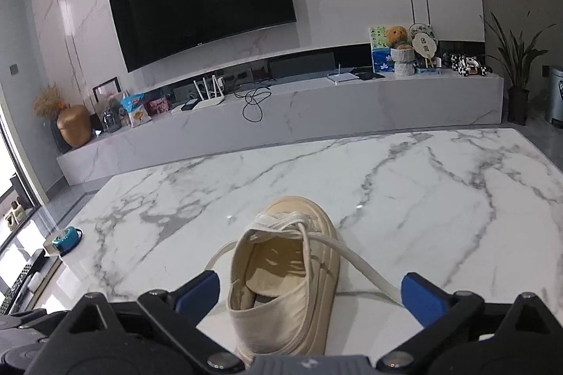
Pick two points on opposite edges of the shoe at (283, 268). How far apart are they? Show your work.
True span ≈ 13.7 cm
Edges: (253, 222), (327, 336)
Apparent span = sqrt((327 - 253)^2 + (336 - 222)^2) = 136 px
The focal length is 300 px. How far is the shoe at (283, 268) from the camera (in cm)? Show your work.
Distance from the camera = focal length * true span / apparent span = 300 * 13.7 / 136 = 30.2 cm
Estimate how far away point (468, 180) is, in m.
0.470
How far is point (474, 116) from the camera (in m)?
1.548
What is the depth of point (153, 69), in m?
1.723
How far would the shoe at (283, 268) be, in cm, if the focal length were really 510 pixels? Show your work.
Distance from the camera = focal length * true span / apparent span = 510 * 13.7 / 136 = 51.4 cm
